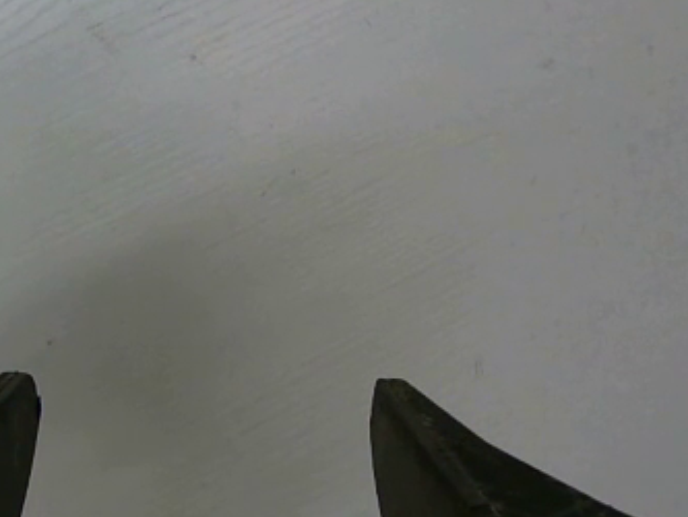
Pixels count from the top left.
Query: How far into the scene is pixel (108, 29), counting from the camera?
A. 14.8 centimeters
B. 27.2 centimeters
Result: B
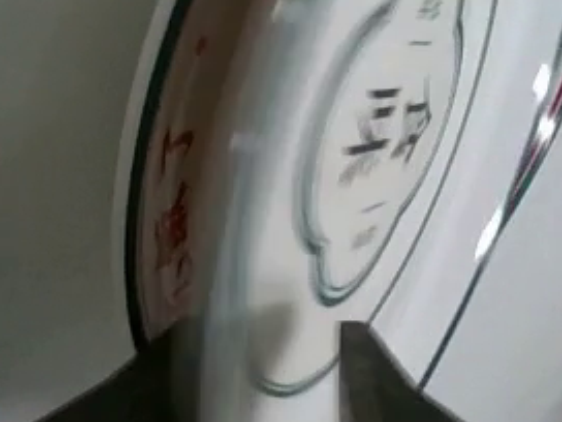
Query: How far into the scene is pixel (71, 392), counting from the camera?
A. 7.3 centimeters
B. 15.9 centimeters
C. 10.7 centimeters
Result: B
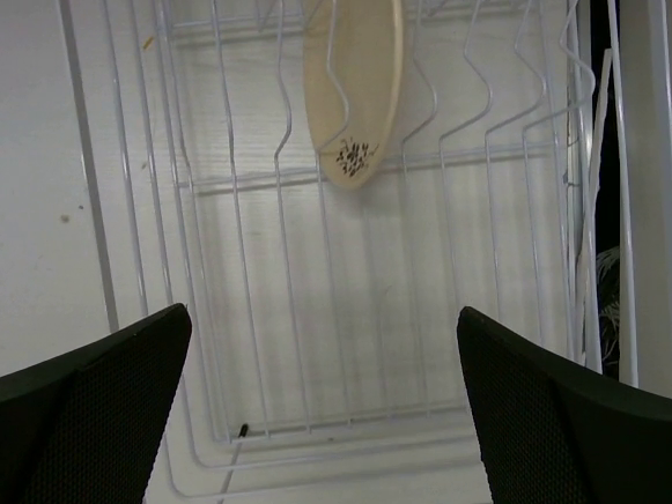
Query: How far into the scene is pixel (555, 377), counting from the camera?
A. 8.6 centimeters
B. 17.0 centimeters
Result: A
